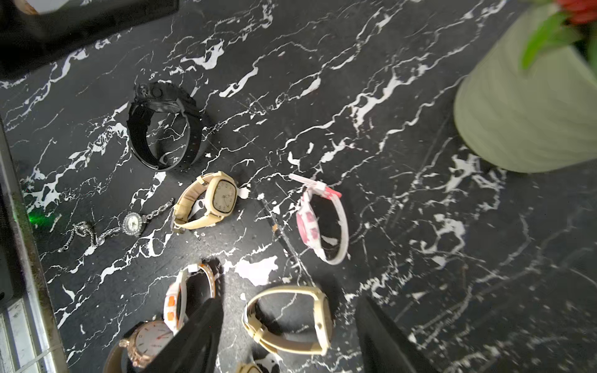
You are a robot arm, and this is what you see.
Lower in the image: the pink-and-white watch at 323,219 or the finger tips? The finger tips.
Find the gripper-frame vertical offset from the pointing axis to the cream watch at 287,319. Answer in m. Down by 0.097 meters.
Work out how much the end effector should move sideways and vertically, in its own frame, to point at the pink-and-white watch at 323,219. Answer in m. Right by 0.025 meters / down by 0.028 meters.
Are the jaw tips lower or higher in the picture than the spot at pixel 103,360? Higher.
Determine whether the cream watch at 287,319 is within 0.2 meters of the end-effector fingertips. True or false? True.
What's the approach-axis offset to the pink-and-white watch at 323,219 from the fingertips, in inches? 4.2 inches.
